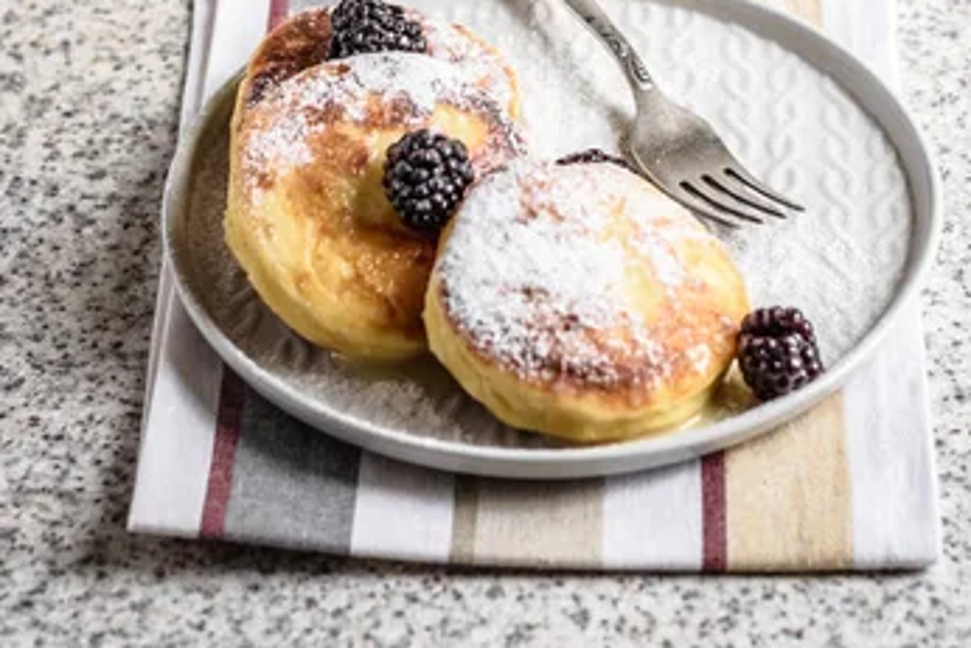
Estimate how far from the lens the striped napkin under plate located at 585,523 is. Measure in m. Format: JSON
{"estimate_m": 0.766}
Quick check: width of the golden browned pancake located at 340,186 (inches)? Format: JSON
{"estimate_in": 2.9}
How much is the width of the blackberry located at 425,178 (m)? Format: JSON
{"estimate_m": 0.021}
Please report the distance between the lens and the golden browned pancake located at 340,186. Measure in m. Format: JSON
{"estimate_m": 0.795}
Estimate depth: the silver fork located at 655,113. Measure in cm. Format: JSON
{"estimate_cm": 86.4}
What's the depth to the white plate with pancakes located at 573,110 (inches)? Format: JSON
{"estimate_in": 34.4}
